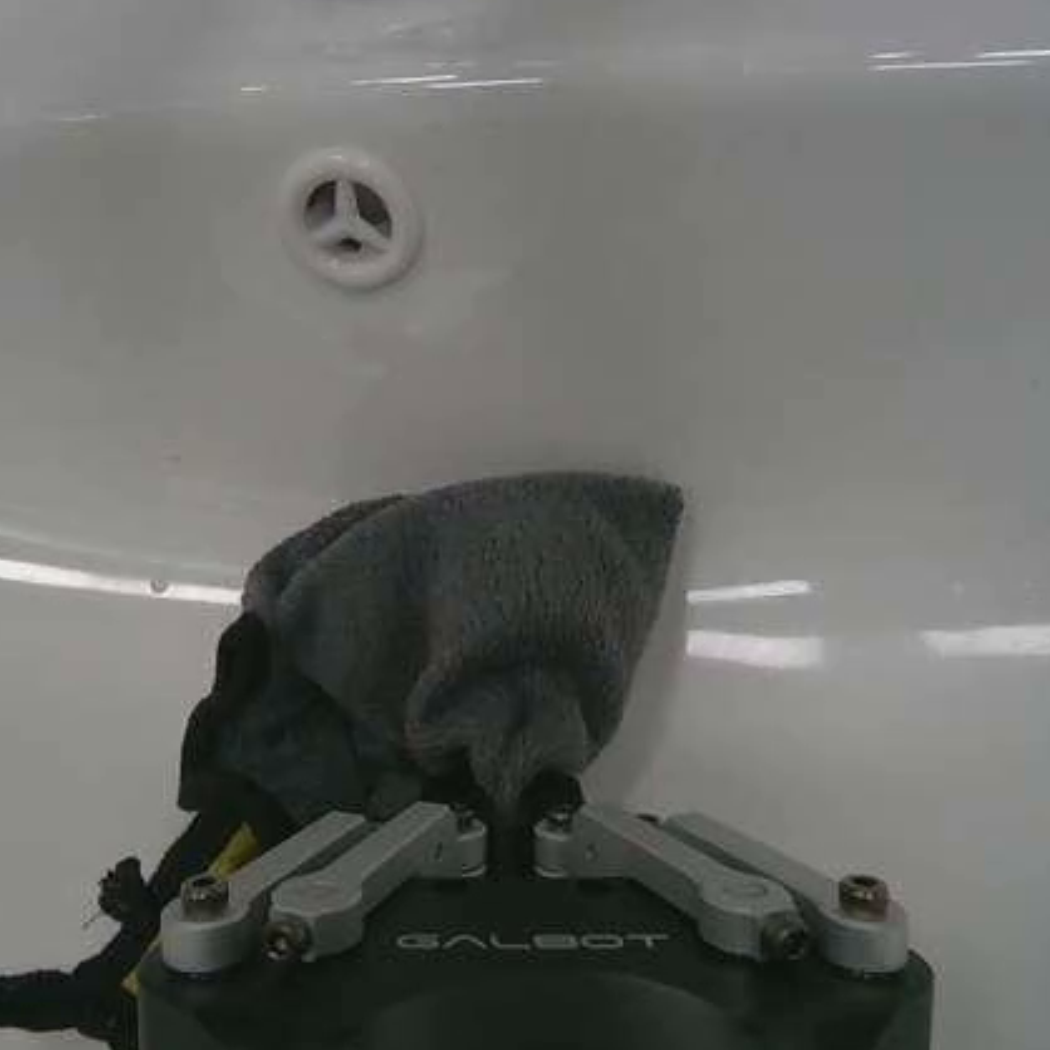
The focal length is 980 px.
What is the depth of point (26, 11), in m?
0.21
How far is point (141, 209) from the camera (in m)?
0.20
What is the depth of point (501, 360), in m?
0.20
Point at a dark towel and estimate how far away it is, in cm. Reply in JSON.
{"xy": [498, 666], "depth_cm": 17.6}
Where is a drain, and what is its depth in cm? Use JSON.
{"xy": [352, 227], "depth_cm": 18.5}
